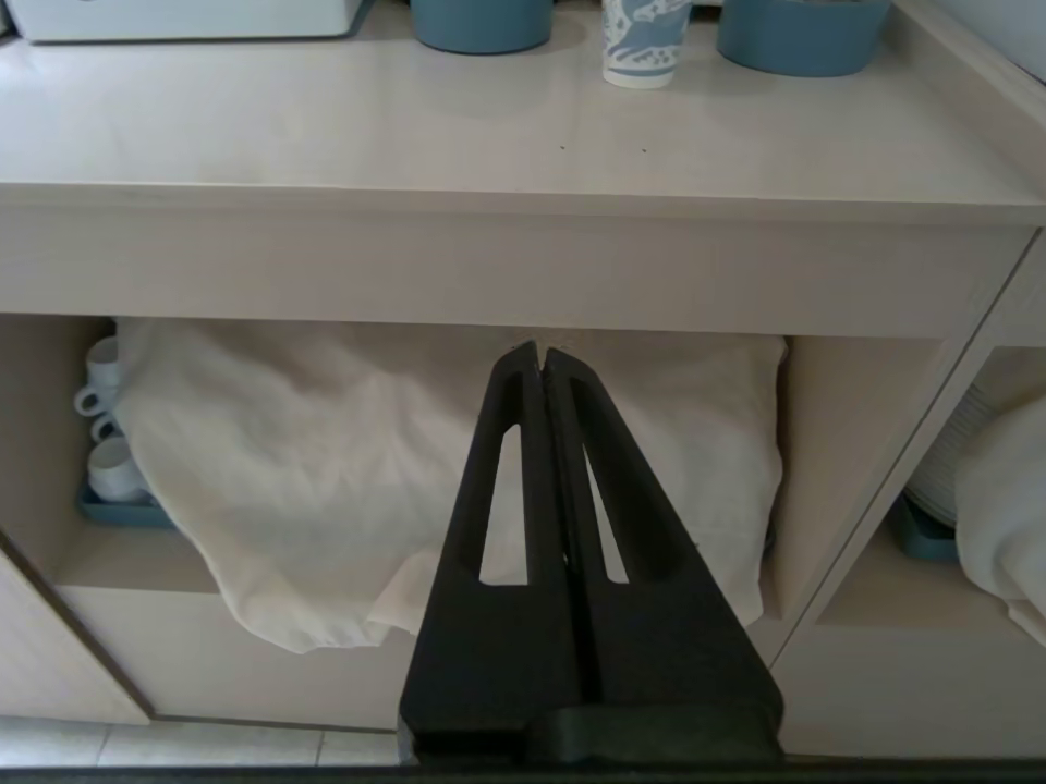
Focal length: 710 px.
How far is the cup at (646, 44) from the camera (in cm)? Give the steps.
Physical size ≈ 5.4 cm
Endpoints: (604, 44), (682, 44)
Size in pixels = 682 − 604 = 78 px
Depth = focal length × physical size / size in pixels = 710 × 5.4 / 78 = 49.2 cm
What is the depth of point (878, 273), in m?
0.433
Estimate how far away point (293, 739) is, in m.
1.027
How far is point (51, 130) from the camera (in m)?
0.476
